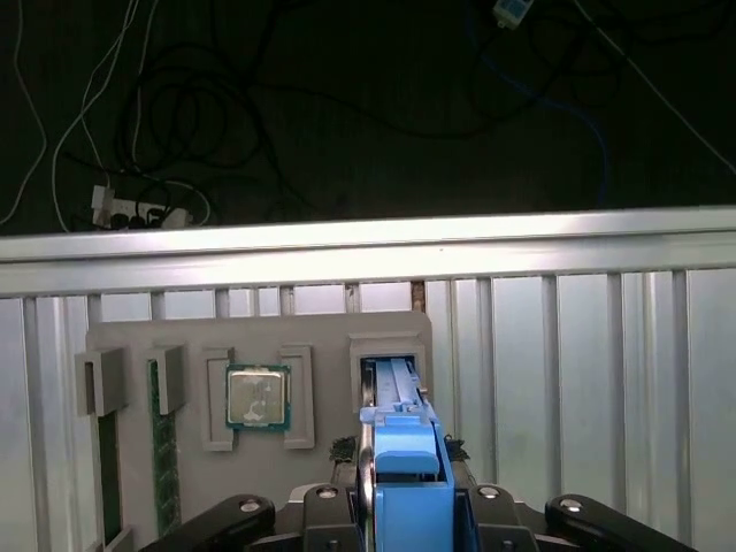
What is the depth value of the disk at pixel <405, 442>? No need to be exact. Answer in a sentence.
In this image, the depth of the disk at pixel <405, 442> is roughly 13 centimeters.
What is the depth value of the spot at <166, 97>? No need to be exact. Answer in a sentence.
In this image, the depth of the spot at <166, 97> is roughly 110 centimeters.
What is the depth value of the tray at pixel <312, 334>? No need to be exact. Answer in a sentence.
In this image, the depth of the tray at pixel <312, 334> is roughly 27 centimeters.
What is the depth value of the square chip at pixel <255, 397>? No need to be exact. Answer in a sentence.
In this image, the depth of the square chip at pixel <255, 397> is roughly 26 centimeters.
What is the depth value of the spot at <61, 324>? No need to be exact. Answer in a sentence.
In this image, the depth of the spot at <61, 324> is roughly 27 centimeters.
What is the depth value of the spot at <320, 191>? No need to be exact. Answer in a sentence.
In this image, the depth of the spot at <320, 191> is roughly 109 centimeters.
